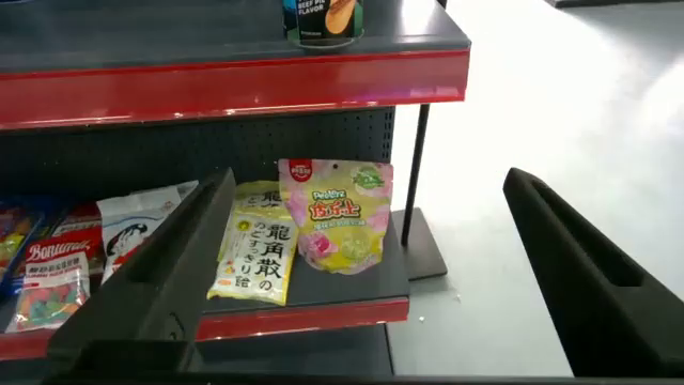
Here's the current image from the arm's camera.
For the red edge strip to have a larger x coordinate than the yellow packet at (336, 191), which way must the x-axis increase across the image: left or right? left
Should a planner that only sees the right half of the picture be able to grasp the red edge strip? no
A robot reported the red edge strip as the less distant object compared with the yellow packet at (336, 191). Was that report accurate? yes
